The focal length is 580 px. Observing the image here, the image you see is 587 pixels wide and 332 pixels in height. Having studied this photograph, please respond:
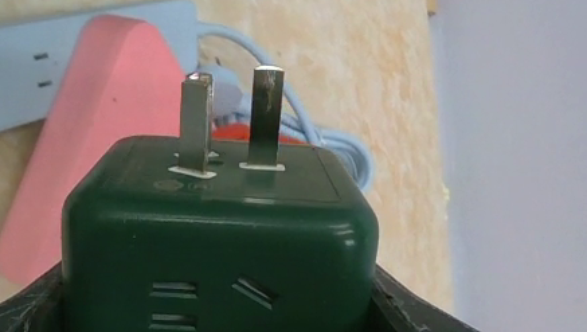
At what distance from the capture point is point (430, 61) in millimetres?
709

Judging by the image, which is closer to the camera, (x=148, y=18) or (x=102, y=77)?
(x=102, y=77)

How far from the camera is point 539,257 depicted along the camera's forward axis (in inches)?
26.37

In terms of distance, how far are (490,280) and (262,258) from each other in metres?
0.658

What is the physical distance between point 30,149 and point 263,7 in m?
0.232

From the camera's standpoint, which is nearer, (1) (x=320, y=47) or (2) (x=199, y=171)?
(2) (x=199, y=171)

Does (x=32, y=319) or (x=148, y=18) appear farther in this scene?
(x=148, y=18)

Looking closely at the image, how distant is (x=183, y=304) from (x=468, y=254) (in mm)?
664

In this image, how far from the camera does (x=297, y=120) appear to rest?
17.08 inches

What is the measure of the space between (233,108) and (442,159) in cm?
40.4

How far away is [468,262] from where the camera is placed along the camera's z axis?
718mm

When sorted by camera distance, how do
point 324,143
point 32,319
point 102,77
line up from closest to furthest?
point 32,319
point 102,77
point 324,143

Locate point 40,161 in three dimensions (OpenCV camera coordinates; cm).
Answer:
(-11.5, -0.2, 25.3)

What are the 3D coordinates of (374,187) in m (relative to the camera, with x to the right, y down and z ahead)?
(0.075, 0.021, 0.566)

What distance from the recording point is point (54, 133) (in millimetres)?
255

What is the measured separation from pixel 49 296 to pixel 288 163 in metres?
0.056

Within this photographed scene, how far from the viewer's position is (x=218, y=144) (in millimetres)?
136

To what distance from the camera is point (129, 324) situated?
99 millimetres

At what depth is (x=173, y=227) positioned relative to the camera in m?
0.095

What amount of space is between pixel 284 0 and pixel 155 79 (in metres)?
0.226

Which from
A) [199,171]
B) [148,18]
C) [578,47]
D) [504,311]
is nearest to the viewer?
[199,171]

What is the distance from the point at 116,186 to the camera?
0.099 metres

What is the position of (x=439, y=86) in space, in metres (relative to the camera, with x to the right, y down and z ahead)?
(0.175, -0.096, 0.729)
